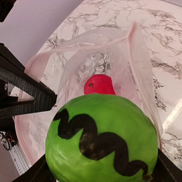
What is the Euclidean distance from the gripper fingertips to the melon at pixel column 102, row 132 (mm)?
46 mm away.
